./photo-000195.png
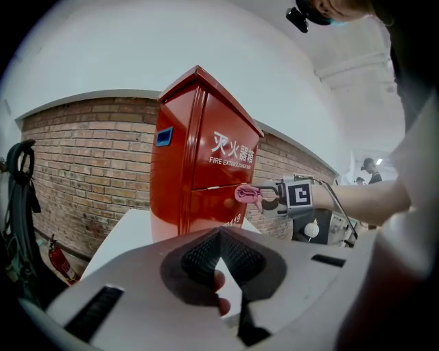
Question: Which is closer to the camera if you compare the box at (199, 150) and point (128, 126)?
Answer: The box at (199, 150)

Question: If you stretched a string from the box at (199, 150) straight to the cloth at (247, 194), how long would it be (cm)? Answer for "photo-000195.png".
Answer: 19.3 cm

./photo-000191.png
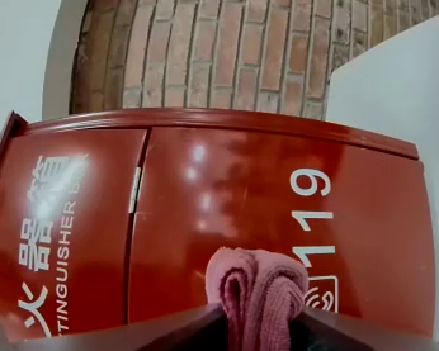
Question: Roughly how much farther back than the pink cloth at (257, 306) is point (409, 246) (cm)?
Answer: 4.5 cm

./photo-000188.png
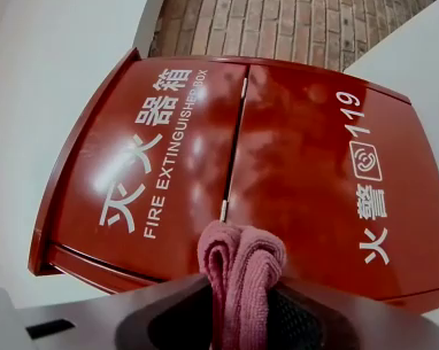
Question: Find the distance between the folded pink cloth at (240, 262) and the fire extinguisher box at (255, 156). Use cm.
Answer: 10.8 cm

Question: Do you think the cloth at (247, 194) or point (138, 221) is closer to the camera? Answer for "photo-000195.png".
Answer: The cloth at (247, 194)

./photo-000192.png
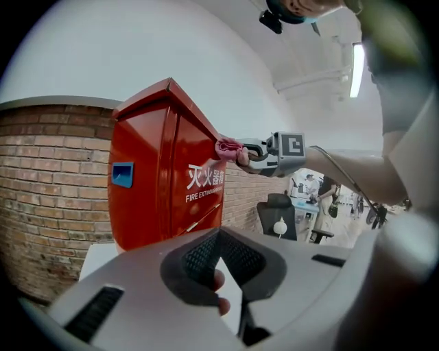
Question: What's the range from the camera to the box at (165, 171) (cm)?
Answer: 12.0 cm

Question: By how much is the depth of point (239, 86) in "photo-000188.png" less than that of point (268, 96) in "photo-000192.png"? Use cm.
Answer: 88.6 cm

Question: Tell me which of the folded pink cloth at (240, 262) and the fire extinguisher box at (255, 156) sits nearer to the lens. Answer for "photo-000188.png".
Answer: The folded pink cloth

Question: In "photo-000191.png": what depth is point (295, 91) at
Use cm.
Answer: 46.3 cm

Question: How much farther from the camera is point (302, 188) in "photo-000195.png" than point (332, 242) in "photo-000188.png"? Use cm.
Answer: 5.0 cm

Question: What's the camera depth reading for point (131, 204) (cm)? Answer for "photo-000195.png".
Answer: 54.8 cm

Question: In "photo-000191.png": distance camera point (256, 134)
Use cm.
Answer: 16.5 cm

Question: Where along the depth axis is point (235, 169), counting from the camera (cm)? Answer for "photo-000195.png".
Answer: 29.5 cm

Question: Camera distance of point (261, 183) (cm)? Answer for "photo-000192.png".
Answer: 134.8 cm

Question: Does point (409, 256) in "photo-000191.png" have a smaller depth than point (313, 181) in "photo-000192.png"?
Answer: Yes

